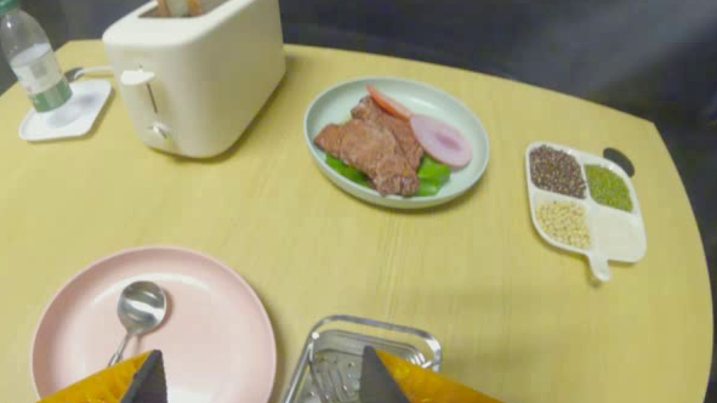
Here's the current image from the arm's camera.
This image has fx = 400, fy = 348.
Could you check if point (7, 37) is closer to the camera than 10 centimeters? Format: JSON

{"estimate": false}

